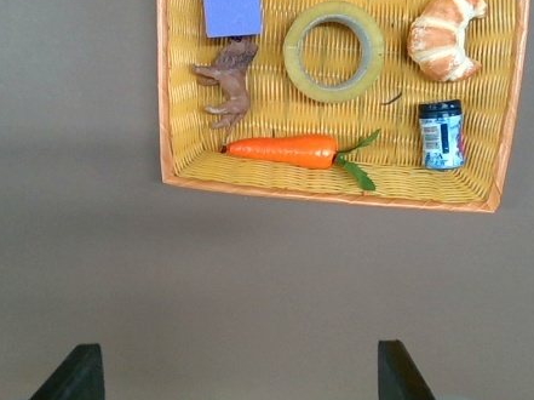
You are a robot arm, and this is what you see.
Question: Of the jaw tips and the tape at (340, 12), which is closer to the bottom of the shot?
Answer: the jaw tips

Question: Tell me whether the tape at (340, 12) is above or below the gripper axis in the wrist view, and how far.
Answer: 201 millimeters up

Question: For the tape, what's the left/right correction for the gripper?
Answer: 90 millimeters right

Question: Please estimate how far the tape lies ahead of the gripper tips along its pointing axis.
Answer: 379 millimeters

